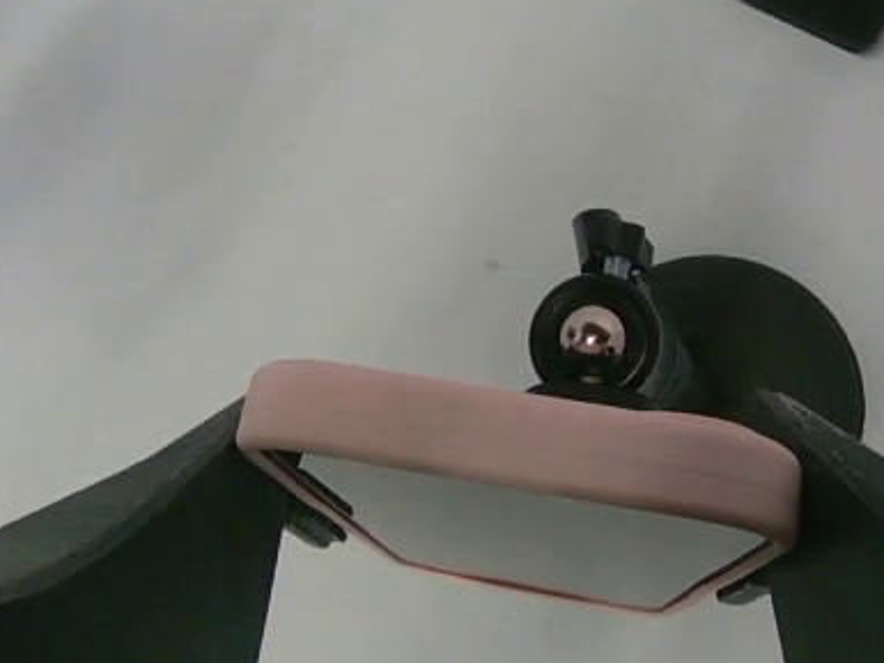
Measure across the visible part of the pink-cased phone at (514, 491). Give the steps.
Real span ≈ 7.1 cm
Opposite edges: (244, 452), (794, 532)
Apparent span = √((794 - 244)² + (532 - 452)²) = 556 px
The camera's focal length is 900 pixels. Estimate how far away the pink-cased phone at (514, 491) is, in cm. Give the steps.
Depth = focal length × real span / apparent span = 900 × 7.1 / 556 = 11.5 cm
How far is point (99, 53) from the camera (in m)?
0.441
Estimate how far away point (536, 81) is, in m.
0.397
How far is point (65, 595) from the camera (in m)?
0.074
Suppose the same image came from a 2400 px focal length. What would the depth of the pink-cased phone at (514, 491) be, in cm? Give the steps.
Depth = focal length × real span / apparent span = 2400 × 7.1 / 556 = 30.6 cm
